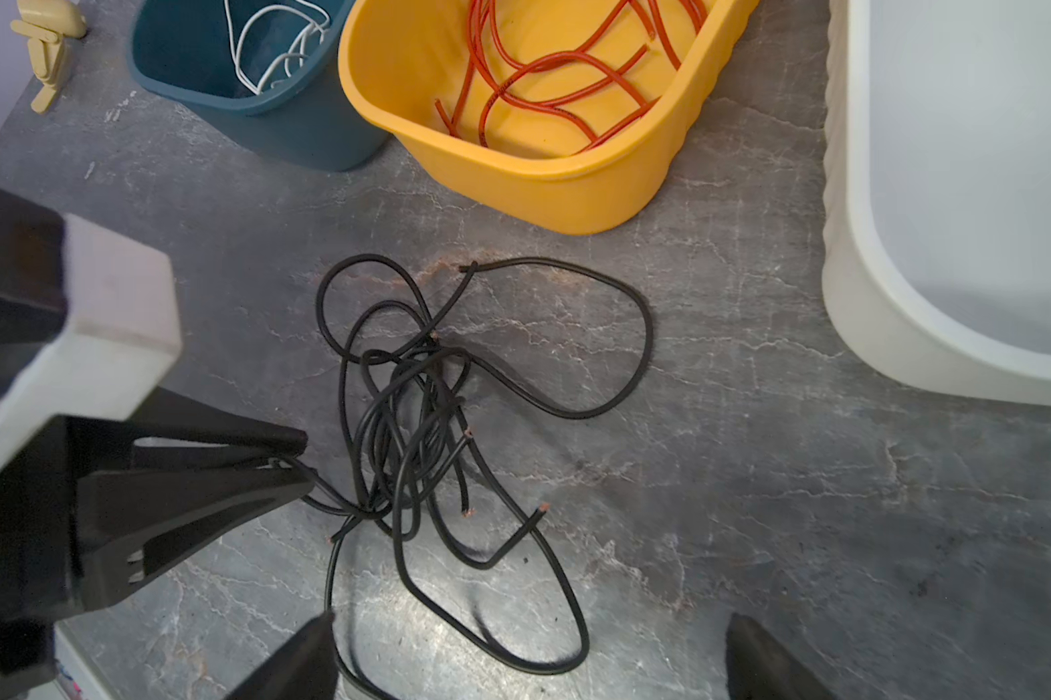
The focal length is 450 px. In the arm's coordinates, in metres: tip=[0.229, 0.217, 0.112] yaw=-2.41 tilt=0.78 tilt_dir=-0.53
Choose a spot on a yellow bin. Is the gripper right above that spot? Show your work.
Yellow bin: pixel (403, 48)
Spot straight below the gripper: (594, 580)
Error right in the picture ≈ -0.080 m
Error up in the picture ≈ 0.241 m
Picture right, in the arm's axes = (cos(yaw), sin(yaw)) = (cos(-2.41), sin(-2.41)) = (-0.744, -0.668)
Picture up, in the arm's axes = (-sin(yaw), cos(yaw)) = (0.668, -0.744)
Move = error right × picture right + error up × picture up = -0.080 × (-0.744, -0.668) + 0.241 × (0.668, -0.744) = (0.221, -0.126) m
New position = tip + move = (0.229, 0.217) + (0.221, -0.126) = (0.450, 0.091) m
Distance to move = √(0.221² + (-0.126)²) = 0.254 m
Lined up (within 0.02 m)? 0.254 ≥ 0.02, so no
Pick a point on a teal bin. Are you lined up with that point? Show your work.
Teal bin: pixel (296, 124)
Spot straight below the gripper: (594, 580)
Error right in the picture ≈ -0.136 m
Error up in the picture ≈ 0.207 m
Picture right, in the arm's axes = (cos(yaw), sin(yaw)) = (cos(-2.41), sin(-2.41)) = (-0.744, -0.668)
Picture up, in the arm's axes = (-sin(yaw), cos(yaw)) = (0.668, -0.744)
Move = error right × picture right + error up × picture up = -0.136 × (-0.744, -0.668) + 0.207 × (0.668, -0.744) = (0.239, -0.063) m
New position = tip + move = (0.229, 0.217) + (0.239, -0.063) = (0.468, 0.154) m
Distance to move = √(0.239² + (-0.063)²) = 0.247 m
Lined up (within 0.02 m)? 0.247 ≥ 0.02, so no
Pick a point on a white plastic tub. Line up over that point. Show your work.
White plastic tub: pixel (992, 279)
Spot straight below the gripper: (594, 580)
Error right in the picture ≈ 0.155 m
Error up in the picture ≈ 0.103 m
Picture right, in the arm's axes = (cos(yaw), sin(yaw)) = (cos(-2.41), sin(-2.41)) = (-0.744, -0.668)
Picture up, in the arm's axes = (-sin(yaw), cos(yaw)) = (0.668, -0.744)
Move = error right × picture right + error up × picture up = 0.155 × (-0.744, -0.668) + 0.103 × (0.668, -0.744) = (-0.047, -0.180) m
New position = tip + move = (0.229, 0.217) + (-0.047, -0.180) = (0.182, 0.037) m
Distance to move = √((-0.047)² + (-0.180)²) = 0.186 m
Lined up already (within 0.02 m)? 0.186 ≥ 0.02, so no
